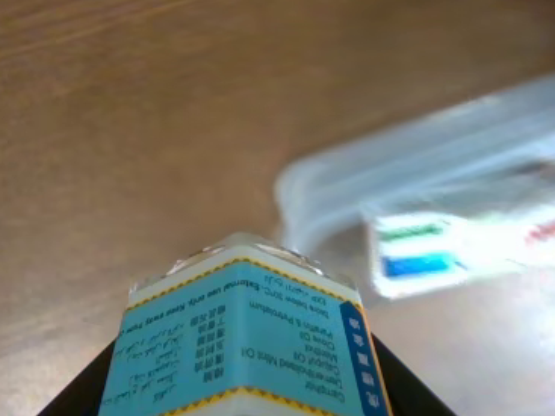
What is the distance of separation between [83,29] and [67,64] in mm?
20

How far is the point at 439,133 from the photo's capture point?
0.949 feet

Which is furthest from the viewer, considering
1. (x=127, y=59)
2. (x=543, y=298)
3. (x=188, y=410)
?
(x=543, y=298)

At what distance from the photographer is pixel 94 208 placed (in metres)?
0.28

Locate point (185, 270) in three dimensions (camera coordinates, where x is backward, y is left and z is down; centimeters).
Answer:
(-8.2, 1.6, 1.0)

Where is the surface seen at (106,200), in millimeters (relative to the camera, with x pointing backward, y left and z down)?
(-278, 99, -4)

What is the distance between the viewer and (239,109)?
0.27 meters

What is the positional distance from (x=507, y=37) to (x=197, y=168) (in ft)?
0.62

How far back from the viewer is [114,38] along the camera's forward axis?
249 millimetres

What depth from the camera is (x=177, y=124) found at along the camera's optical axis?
269 mm

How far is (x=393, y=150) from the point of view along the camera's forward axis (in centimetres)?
28.9

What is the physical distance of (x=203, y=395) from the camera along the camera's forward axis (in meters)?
0.06

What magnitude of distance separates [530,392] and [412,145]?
21.2 cm

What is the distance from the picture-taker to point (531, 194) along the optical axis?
0.892 ft

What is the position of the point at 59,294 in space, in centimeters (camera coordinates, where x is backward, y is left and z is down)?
(-29.3, 13.2, 5.2)

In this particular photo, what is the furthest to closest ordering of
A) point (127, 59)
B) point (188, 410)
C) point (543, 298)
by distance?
point (543, 298) → point (127, 59) → point (188, 410)

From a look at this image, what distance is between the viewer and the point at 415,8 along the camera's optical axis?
0.861 ft

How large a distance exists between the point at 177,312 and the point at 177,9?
213 millimetres

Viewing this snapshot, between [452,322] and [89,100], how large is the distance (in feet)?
0.88

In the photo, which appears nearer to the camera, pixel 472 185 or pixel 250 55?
pixel 250 55

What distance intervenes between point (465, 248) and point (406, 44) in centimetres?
11.5

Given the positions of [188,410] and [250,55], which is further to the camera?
[250,55]
